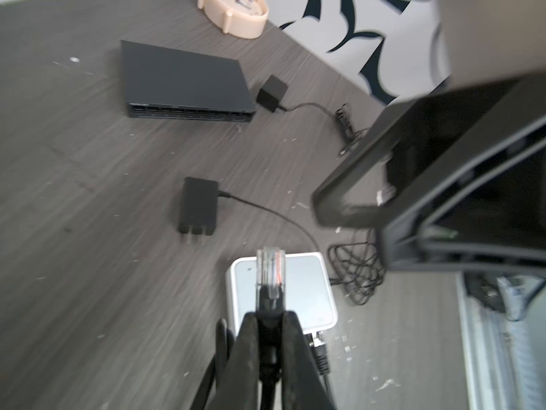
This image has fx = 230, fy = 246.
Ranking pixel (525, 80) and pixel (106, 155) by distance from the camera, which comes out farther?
pixel (106, 155)
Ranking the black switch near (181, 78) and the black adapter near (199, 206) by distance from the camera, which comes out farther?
black switch
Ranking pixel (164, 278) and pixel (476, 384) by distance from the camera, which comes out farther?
pixel (476, 384)
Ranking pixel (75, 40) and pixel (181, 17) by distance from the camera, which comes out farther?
pixel (181, 17)
